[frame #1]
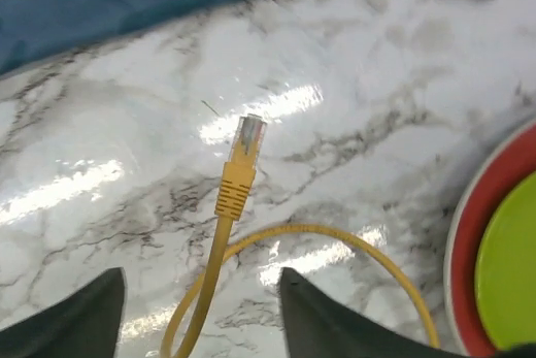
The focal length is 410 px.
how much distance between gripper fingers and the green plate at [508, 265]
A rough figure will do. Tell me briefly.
approx 9 inches

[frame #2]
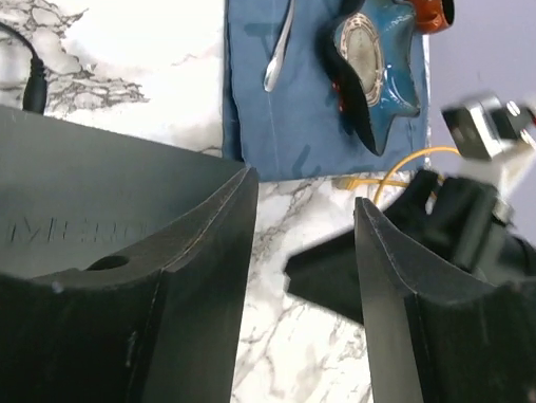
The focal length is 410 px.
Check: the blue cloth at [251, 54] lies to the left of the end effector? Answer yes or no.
yes

